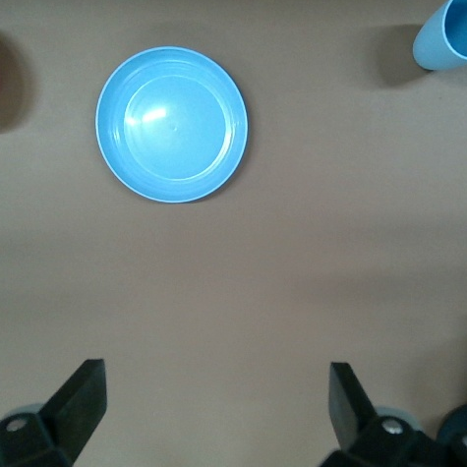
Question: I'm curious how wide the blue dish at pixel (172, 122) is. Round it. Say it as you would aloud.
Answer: Twenty centimetres

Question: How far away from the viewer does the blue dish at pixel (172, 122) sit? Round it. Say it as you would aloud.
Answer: Fifty-one centimetres

